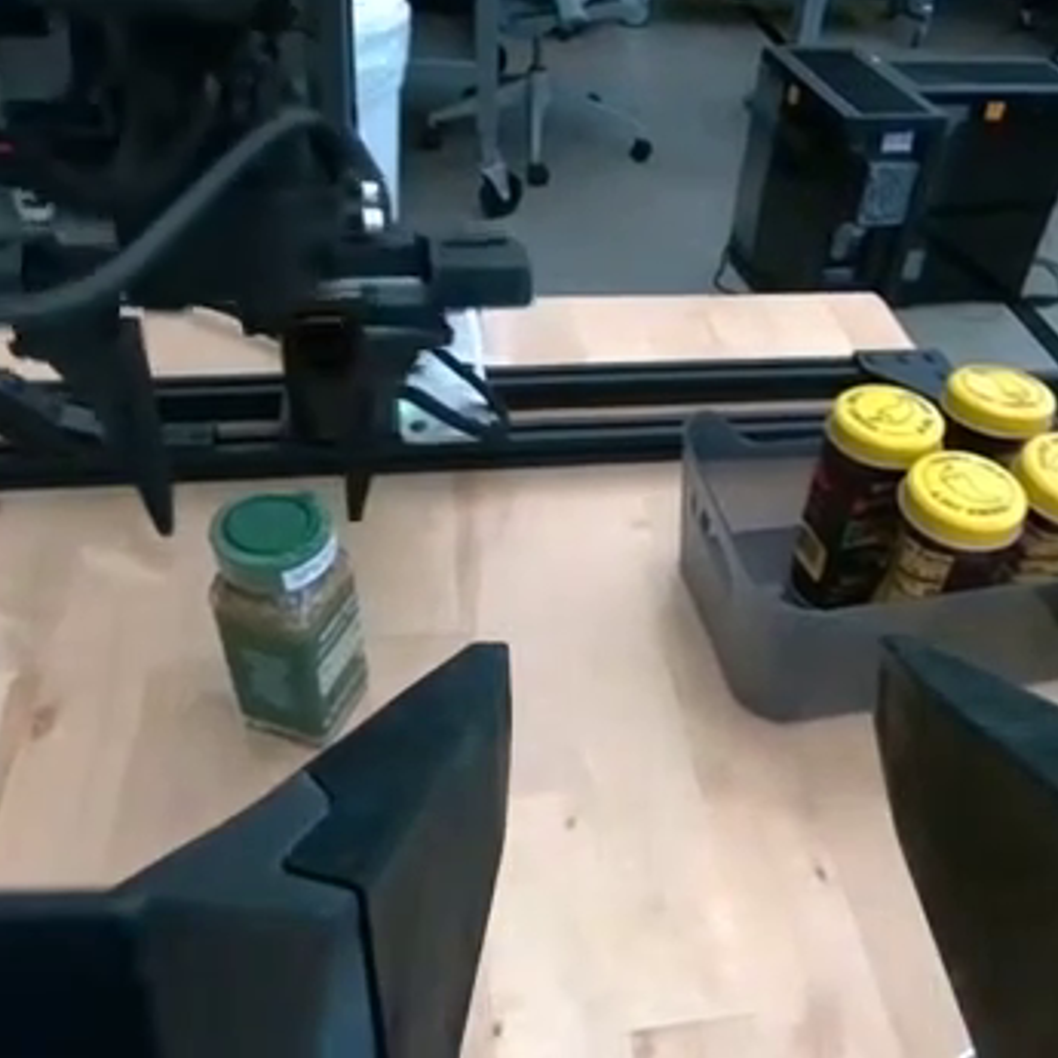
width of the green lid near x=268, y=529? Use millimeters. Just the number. 42
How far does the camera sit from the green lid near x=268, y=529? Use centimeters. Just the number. 36.7
